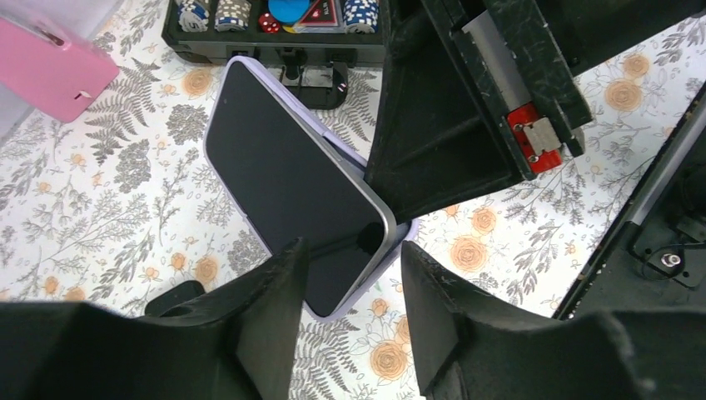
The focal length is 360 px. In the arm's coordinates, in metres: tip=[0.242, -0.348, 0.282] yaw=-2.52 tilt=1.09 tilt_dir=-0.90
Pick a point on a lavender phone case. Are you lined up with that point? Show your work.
Lavender phone case: at (307, 118)
Where the gripper would land if it went straight down: (351, 250)
Error right in the picture: about -0.023 m
Error up in the picture: about 0.066 m
Picture right, in the arm's axes = (cos(yaw), sin(yaw)) = (cos(-2.52), sin(-2.52)) = (-0.813, -0.582)
Picture up, in the arm's axes = (-sin(yaw), cos(yaw)) = (0.582, -0.813)
Move = error right * picture right + error up * picture up = -0.023 * (-0.813, -0.582) + 0.066 * (0.582, -0.813) = (0.057, -0.040) m
Goal = tip + move = (0.242, -0.348) + (0.057, -0.040) = (0.299, -0.388) m
Length of the move = sqrt(0.057^2 + (-0.040)^2) = 0.070 m
Lined up (within 0.02 m)? 0.070 >= 0.02, so no
